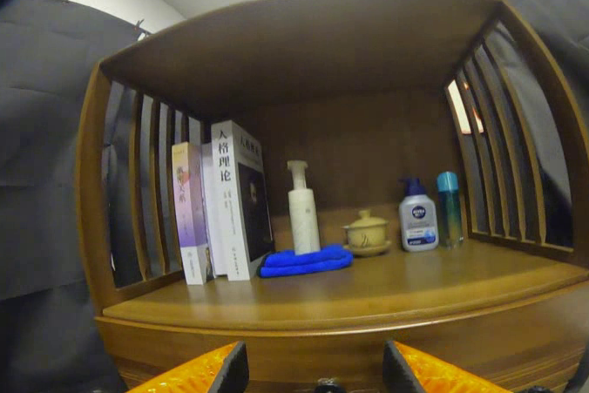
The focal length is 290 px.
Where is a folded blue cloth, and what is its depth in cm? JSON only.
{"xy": [306, 260], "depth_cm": 40.0}
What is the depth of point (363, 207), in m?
0.551
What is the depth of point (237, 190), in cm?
38.9
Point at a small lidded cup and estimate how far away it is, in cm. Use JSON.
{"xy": [367, 233], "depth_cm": 46.3}
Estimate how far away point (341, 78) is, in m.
0.450
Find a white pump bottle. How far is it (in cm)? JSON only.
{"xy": [302, 209], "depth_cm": 45.9}
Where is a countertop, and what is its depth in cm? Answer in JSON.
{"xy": [435, 279], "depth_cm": 28.6}
